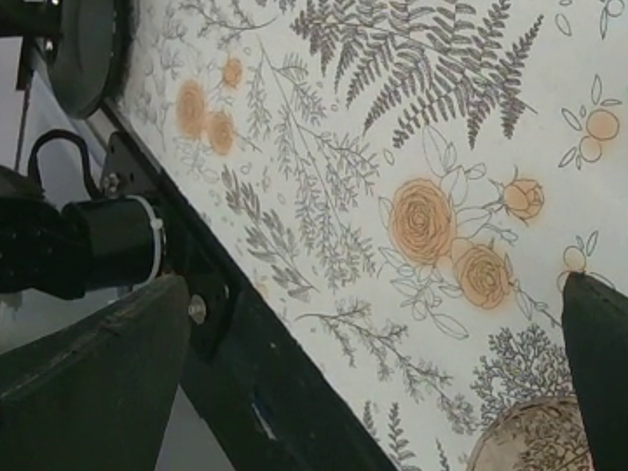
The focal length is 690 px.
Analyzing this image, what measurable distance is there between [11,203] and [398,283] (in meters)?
0.231

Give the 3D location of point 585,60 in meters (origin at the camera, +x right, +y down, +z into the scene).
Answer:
(0.099, -0.064, 0.239)

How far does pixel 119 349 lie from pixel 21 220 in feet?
1.078

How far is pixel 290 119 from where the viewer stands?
1.246 ft

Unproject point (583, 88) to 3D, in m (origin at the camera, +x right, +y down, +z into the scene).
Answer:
(0.099, -0.054, 0.241)

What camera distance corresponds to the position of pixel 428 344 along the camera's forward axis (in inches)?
12.42

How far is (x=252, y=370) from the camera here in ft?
1.427

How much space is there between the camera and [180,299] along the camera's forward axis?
14.7 cm

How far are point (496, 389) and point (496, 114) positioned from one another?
0.116 meters

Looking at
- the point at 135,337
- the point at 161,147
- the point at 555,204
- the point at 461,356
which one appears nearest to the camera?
the point at 135,337

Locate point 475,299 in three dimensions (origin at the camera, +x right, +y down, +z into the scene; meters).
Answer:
(0.069, 0.027, 0.291)

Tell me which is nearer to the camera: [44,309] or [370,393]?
[370,393]

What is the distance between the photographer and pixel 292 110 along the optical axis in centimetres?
37.8

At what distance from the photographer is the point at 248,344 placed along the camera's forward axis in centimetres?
43.6

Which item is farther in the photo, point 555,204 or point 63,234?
point 63,234

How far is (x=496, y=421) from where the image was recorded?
0.289m

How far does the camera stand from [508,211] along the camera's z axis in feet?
0.895

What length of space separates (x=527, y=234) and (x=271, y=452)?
0.772ft

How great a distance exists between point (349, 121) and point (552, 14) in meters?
0.122

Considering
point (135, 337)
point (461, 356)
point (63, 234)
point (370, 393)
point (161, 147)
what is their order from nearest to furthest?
point (135, 337)
point (461, 356)
point (370, 393)
point (63, 234)
point (161, 147)

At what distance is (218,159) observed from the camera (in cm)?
44.3

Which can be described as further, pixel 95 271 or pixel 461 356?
pixel 95 271

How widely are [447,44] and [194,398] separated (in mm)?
320
